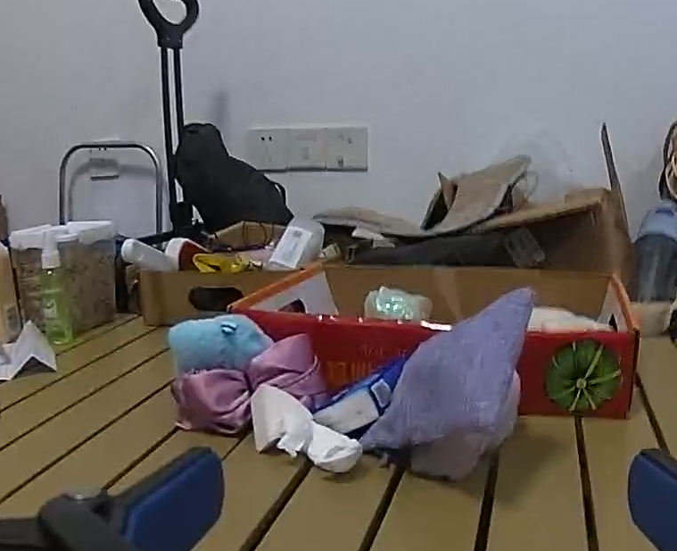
In terms of distance to the camera, which is greater: the spot at (363, 116) or the spot at (675, 398)?

The spot at (363, 116).

Depth of the red cardboard box at (571, 370) from the viewer?

45.9 cm.

